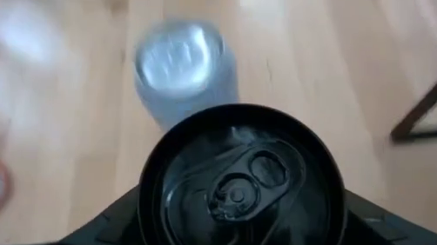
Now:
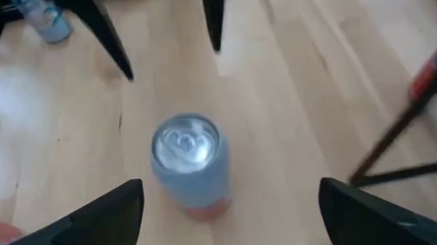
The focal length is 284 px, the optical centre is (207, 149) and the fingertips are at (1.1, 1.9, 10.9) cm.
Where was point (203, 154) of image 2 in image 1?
[199, 66]
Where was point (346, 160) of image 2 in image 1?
[390, 111]
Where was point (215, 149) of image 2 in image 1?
[215, 61]
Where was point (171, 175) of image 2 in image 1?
[156, 92]
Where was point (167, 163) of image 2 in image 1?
[153, 78]
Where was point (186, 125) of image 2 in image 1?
[182, 33]
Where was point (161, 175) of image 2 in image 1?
[143, 92]
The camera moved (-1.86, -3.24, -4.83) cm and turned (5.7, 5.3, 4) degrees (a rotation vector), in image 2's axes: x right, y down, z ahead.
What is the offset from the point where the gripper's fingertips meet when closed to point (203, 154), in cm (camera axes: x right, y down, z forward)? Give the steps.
Same point in image 1: (199, 66)
Lens distortion: small
With the camera's turn undone = (199, 66) rotated by (-5.7, -5.3, -4) degrees = (168, 97)
Disparity in y = 97 - 154 = -57 px
Pixels from centre = 97 - 149 = -52 px
Depth = (focal length * move down - pixels from centre * move ahead) / disparity = (284 * (-3.24) - (-52) * (-4.83)) / (-57) = (-920.16 - 251.16) / (-57) = -1171.32 / (-57) = 20.5 cm
Right of the camera = (x - centre x) * depth / focal length = (203 - 207) * 20.5 / 284 = -0.3 cm
Down from the camera = (y - centre y) * depth / focal length = (154 - 149) * 20.5 / 284 = 0.4 cm
From the fingertips = (right, down, depth) - fingertips = (-0.3, 0.4, 20.5) - (1.1, 1.9, 10.9) = (-1.4, -1.5, 9.6) cm
Would closing now pinch that exact spot? no
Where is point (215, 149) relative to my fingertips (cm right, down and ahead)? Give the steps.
Same point in image 1: (215, 61)
Lens distortion: small
With the camera's turn undone = (215, 61) rotated by (-5.7, -5.3, -4) degrees = (184, 92)
Disparity in y = 92 - 149 = -57 px
Pixels from centre = 92 - 149 = -57 px
Depth = (focal length * move down - pixels from centre * move ahead) / disparity = (284 * (-3.24) - (-57) * (-4.83)) / (-57) = (-920.16 - 275.31) / (-57) = -1195.47 / (-57) = 21.0 cm
Right of the camera = (x - centre x) * depth / focal length = (215 - 207) * 21.0 / 284 = 0.6 cm
Down from the camera = (y - centre y) * depth / focal length = (149 - 149) * 21.0 / 284 = 0.0 cm
From the fingertips = (right, down, depth) - fingertips = (0.6, 0.0, 21.0) - (1.1, 1.9, 10.9) = (-0.5, -1.9, 10.1) cm
Would closing now pinch that exact spot? no
